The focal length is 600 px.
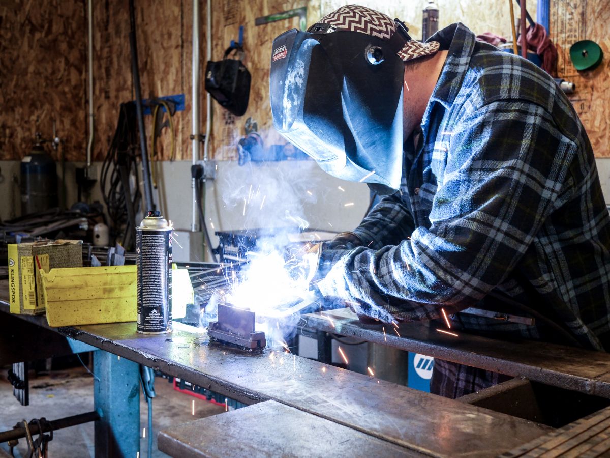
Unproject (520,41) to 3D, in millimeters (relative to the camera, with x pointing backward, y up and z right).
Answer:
(-3311, 1027, 1186)

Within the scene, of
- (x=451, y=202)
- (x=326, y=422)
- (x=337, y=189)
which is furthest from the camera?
(x=337, y=189)

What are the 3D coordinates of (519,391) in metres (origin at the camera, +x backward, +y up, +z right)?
(-1.38, -0.37, 0.49)

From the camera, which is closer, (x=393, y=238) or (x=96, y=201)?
(x=393, y=238)

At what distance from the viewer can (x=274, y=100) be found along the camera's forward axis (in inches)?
63.4

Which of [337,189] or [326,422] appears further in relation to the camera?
[337,189]

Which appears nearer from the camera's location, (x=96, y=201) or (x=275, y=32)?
(x=275, y=32)

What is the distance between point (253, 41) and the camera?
5.21 metres

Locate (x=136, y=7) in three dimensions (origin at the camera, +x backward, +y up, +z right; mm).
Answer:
(-6586, 2415, -1842)

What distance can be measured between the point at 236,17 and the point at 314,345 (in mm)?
3024

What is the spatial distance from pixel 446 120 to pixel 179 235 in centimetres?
432

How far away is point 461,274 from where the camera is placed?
1.37 metres

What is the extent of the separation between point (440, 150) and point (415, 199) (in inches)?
9.8

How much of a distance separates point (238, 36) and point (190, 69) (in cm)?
75

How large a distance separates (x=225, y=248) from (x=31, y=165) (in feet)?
11.6

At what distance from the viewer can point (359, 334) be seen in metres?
1.80

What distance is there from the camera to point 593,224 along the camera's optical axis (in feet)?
5.00

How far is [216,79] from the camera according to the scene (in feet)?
16.8

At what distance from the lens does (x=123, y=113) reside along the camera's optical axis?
21.6ft

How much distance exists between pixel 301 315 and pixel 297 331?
1.49 meters

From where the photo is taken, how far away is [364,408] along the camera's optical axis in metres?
1.16

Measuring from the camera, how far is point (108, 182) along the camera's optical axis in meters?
7.01

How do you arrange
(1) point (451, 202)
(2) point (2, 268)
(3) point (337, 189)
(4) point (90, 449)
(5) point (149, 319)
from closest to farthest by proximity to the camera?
(1) point (451, 202) < (5) point (149, 319) < (2) point (2, 268) < (4) point (90, 449) < (3) point (337, 189)
